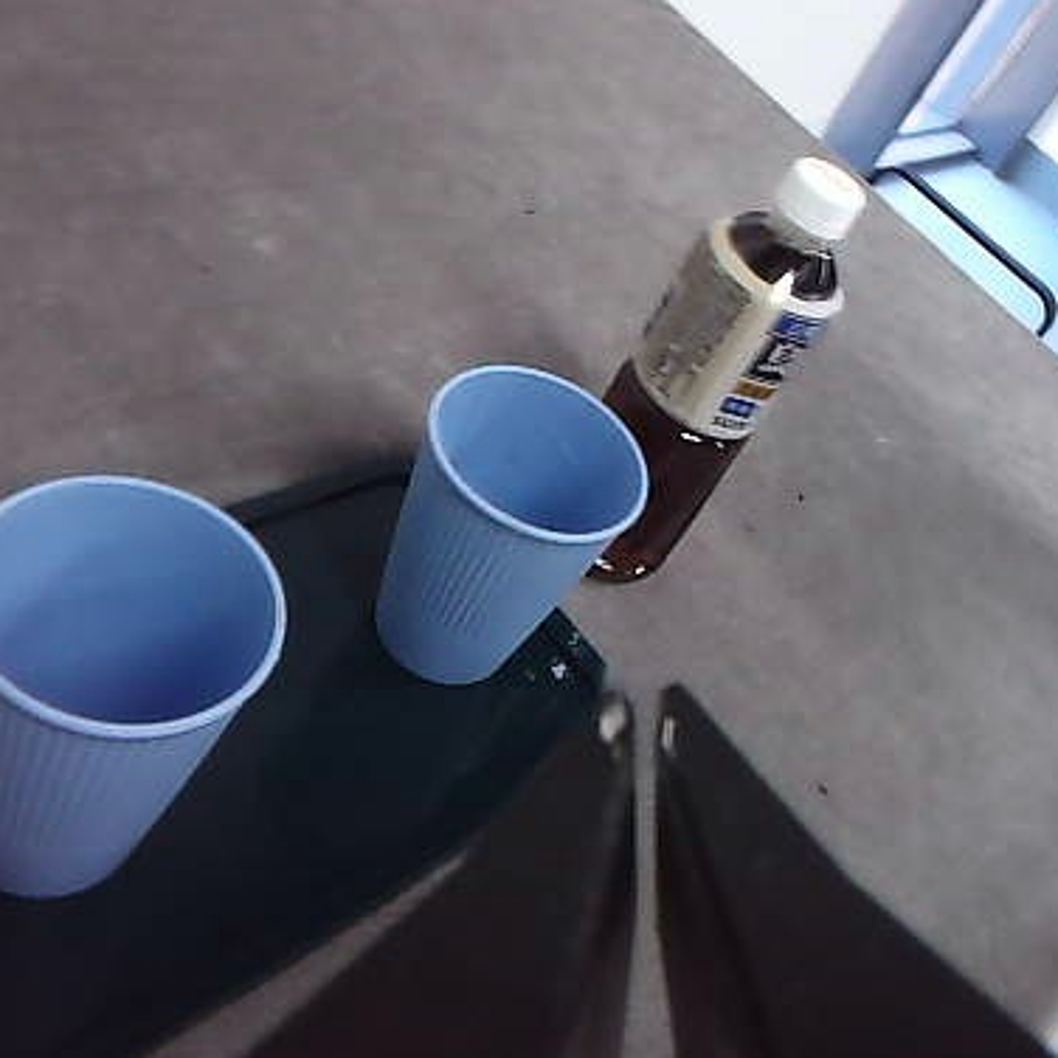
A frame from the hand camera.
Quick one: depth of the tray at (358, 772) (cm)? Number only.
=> 45.7
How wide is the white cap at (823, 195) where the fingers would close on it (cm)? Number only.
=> 3.2
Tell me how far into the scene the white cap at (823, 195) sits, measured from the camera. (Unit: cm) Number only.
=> 49.3
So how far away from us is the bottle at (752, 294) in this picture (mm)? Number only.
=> 496
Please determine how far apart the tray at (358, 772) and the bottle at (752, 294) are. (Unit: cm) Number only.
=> 23.0
